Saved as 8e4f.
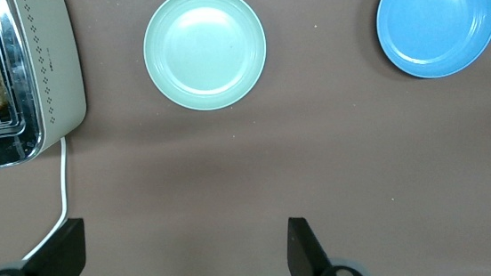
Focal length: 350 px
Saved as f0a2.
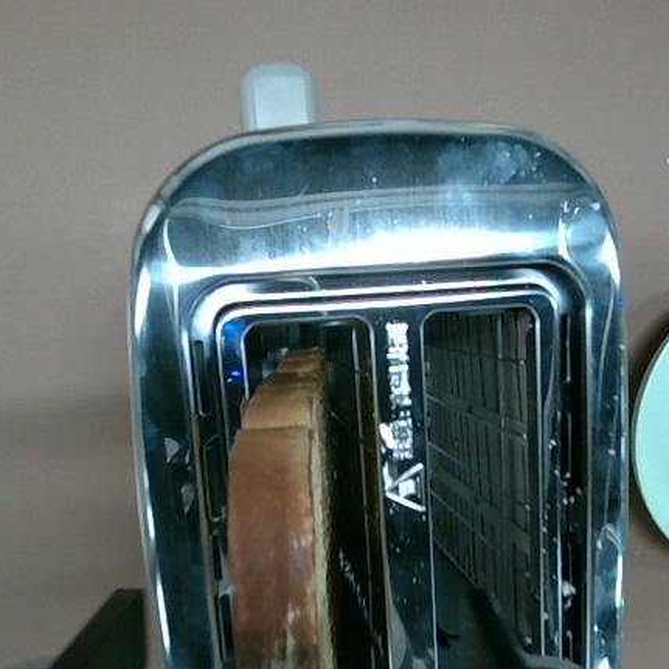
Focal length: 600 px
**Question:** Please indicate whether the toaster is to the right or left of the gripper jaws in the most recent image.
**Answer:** right

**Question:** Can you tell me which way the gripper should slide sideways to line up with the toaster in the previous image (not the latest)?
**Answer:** left

